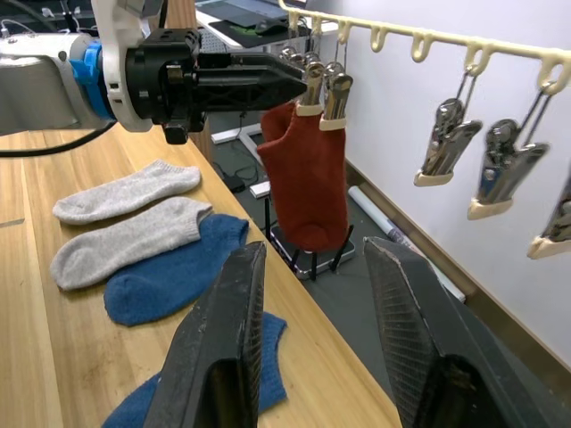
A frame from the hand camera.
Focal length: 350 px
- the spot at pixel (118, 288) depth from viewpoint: 0.357 m
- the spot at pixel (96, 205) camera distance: 0.450 m
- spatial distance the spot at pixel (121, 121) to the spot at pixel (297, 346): 0.254 m
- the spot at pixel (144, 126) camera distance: 0.250 m
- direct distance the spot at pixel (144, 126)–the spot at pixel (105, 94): 0.031 m
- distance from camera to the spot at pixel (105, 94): 0.237 m
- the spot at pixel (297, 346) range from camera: 0.343 m
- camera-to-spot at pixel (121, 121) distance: 0.238 m
